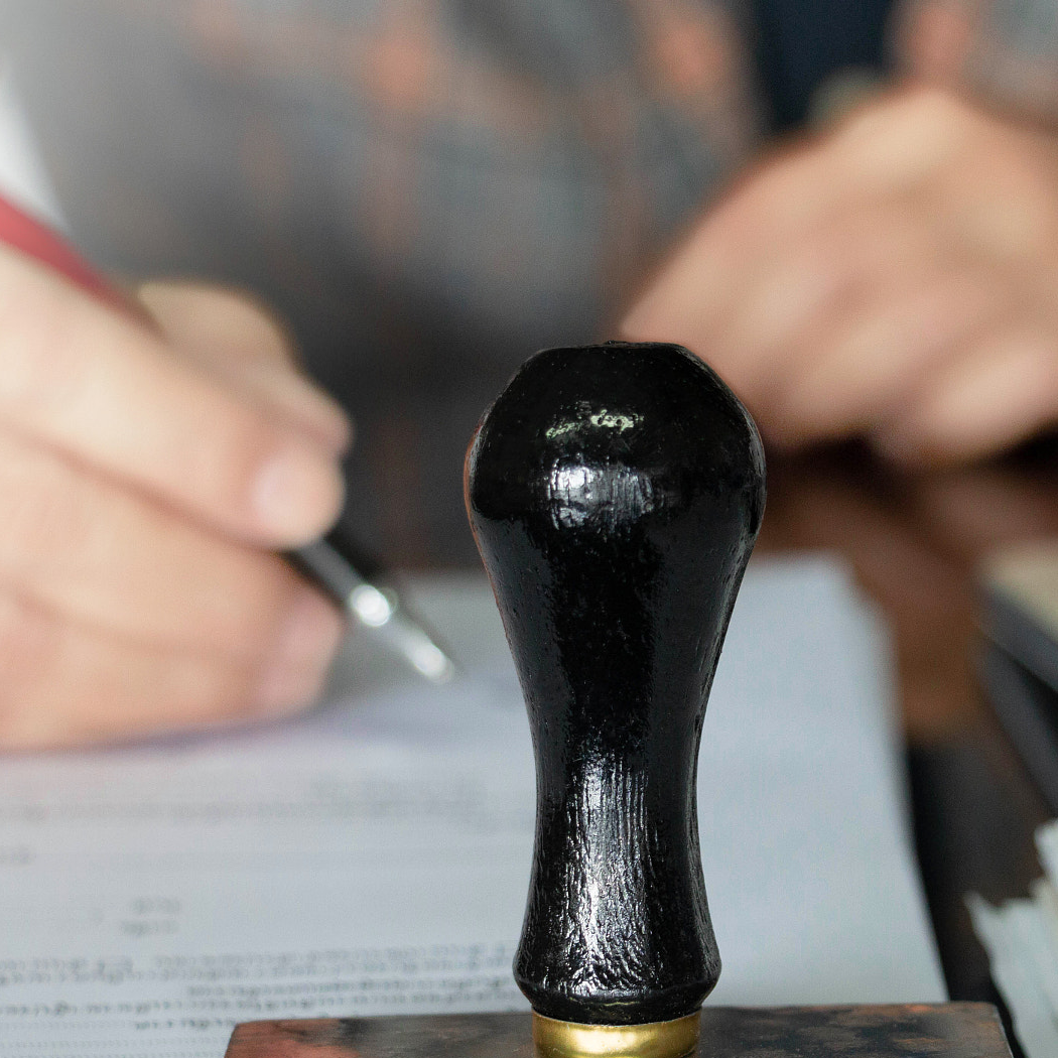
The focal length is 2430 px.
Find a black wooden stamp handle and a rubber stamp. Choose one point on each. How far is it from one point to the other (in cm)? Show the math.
Black wooden stamp handle: pixel (615, 654), depth: about 23.4 cm
Rubber stamp: pixel (613, 839), depth: about 23.8 cm
Gap in the image plane: about 1.8 cm
Depth gap = 23.8 - 23.4 = 0.4 cm
Total distance = sqrt(gap in the image plane^2 + depth gap^2) = sqrt(1.8^2 + 0.4^2) = 1.8 cm
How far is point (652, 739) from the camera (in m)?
0.239
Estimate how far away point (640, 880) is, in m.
0.237
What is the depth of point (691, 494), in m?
0.224
